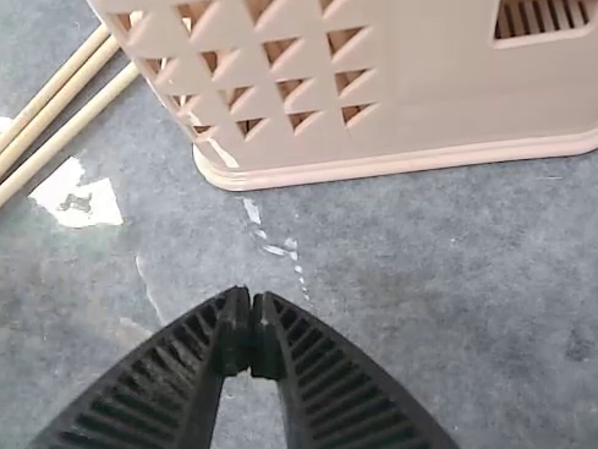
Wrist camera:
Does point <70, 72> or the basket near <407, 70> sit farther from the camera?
point <70, 72>
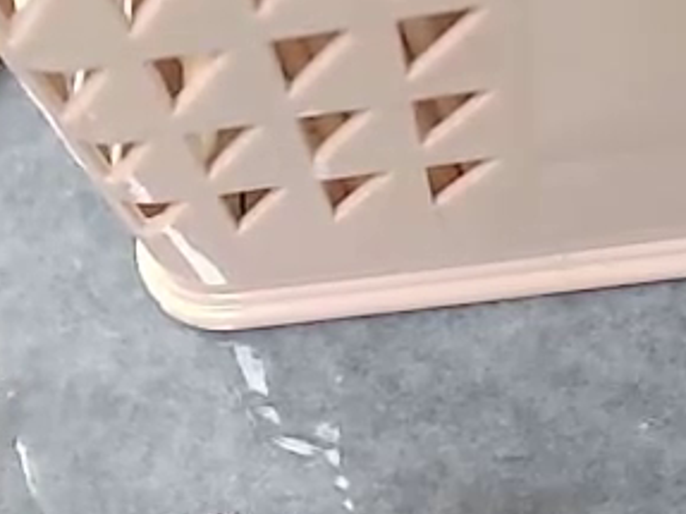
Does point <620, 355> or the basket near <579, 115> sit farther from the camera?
point <620, 355>
